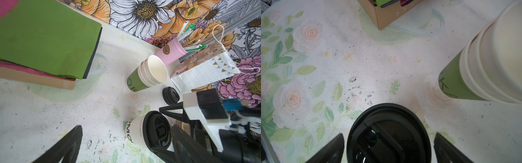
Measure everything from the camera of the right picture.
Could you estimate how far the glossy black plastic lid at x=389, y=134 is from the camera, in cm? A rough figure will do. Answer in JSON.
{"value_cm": 9}

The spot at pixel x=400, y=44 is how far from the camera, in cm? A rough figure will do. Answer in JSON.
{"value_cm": 23}

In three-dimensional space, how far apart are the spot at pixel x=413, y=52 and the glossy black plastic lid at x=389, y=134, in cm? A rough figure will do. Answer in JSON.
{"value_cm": 20}

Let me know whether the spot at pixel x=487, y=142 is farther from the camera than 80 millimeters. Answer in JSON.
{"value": true}

